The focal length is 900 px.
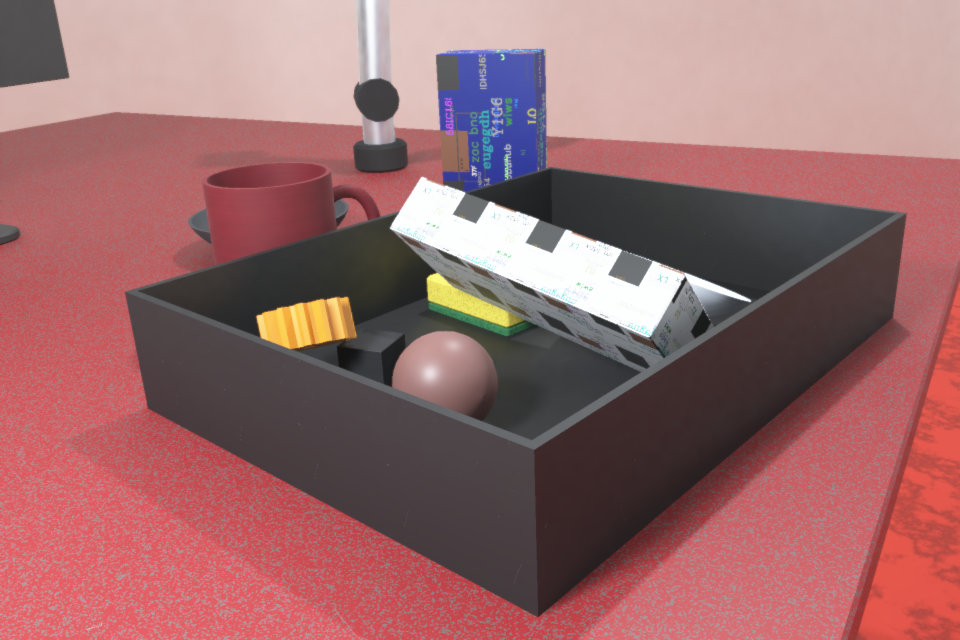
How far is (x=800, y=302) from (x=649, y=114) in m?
3.140

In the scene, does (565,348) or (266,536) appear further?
(565,348)

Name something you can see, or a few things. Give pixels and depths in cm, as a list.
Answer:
- ball (448, 373): 45.6 cm
- gear (309, 324): 50.0 cm

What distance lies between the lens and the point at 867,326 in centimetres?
58.7

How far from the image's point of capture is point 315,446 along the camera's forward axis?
16.74 inches

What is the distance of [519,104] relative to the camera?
793mm

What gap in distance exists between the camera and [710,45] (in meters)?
3.511

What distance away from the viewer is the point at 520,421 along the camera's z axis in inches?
19.65

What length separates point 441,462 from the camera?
1.193ft

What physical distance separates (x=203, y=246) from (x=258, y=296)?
12.77 inches

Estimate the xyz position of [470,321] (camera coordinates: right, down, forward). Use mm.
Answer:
(-7, 1, 638)

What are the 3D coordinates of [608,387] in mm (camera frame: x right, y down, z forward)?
(77, 40, 535)

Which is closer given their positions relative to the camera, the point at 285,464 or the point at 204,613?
the point at 204,613

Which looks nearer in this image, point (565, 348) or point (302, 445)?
point (302, 445)

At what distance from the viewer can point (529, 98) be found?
788mm

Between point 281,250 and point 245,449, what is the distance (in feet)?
0.523

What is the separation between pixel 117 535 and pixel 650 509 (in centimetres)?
24.7

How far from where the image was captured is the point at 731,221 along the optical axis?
2.236 ft
